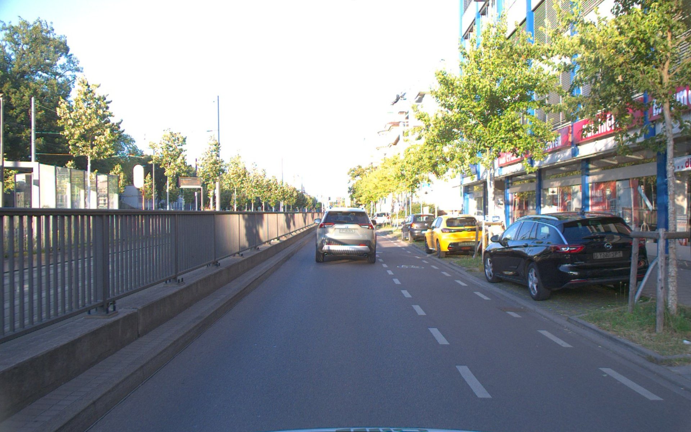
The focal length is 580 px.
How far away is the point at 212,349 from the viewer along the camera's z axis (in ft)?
21.3

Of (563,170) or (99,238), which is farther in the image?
(563,170)

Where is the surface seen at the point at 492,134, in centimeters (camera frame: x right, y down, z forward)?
(410, -216, 1692)

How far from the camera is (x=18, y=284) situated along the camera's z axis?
13.8 ft

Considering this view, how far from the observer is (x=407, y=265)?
17275 millimetres

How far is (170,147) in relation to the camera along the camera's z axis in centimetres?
3080

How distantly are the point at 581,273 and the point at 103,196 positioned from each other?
22.2 metres

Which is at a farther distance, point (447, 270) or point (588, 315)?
point (447, 270)

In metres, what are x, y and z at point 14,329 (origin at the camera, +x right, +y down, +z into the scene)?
(-2.36, 0.78, 4.07)

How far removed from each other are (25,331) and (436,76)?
12.8 meters

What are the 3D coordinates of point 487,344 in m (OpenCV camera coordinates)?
(1.62, 1.50, 6.93)

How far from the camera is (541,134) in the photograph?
15890 mm

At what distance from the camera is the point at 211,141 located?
1618 inches

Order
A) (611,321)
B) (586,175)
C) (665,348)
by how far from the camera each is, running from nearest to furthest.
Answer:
1. (665,348)
2. (611,321)
3. (586,175)

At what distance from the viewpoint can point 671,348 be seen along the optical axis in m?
6.35

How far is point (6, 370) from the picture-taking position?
149 inches

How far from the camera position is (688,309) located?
8.33 meters

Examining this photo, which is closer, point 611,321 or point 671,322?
point 671,322

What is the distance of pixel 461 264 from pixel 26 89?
6463cm

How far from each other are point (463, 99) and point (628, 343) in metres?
10.5

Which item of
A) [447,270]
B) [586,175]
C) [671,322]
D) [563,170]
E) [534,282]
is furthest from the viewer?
[563,170]

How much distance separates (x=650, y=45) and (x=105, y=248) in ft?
21.6

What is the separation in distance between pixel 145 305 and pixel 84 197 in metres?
19.5
